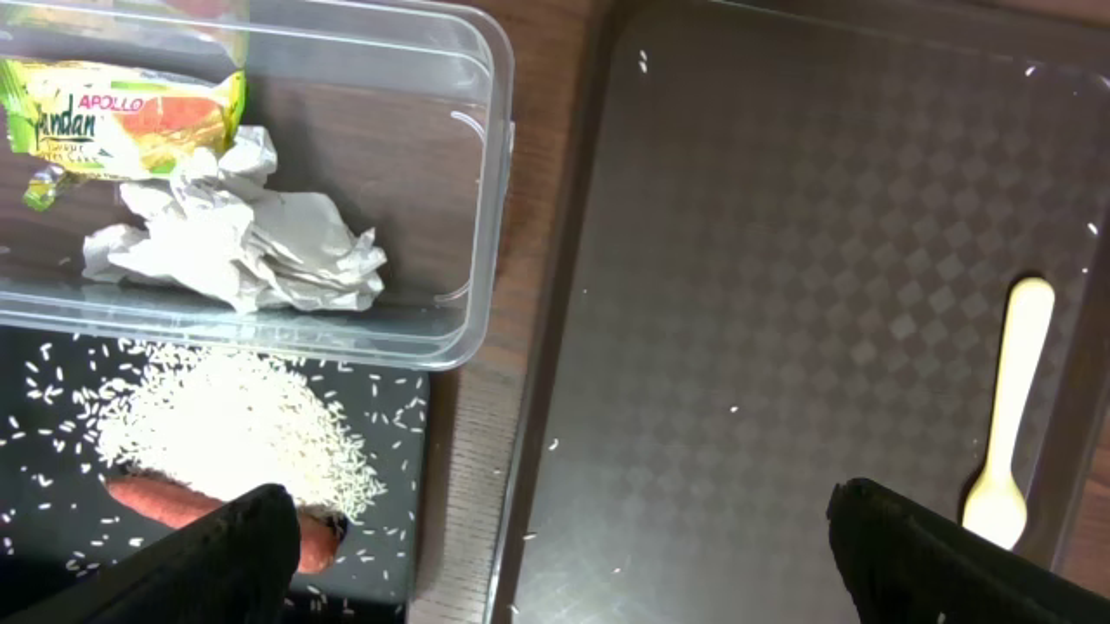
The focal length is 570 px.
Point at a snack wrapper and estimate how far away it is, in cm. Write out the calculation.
Position in the image: (110, 120)
Endpoints: (119, 179), (122, 68)
Apparent size = √((122 − 119)² + (179 − 68)²) = 111 px
Real size ≈ 5.5 cm
Distance from the camera = focal length × real size / apparent size = 570 × 5.5 / 111 = 28.2 cm
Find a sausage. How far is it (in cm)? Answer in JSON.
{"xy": [151, 496], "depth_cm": 31.0}
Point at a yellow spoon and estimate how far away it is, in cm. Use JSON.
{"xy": [992, 508], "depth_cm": 30.6}
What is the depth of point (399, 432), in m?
0.312
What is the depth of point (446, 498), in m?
0.318
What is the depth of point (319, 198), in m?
0.282
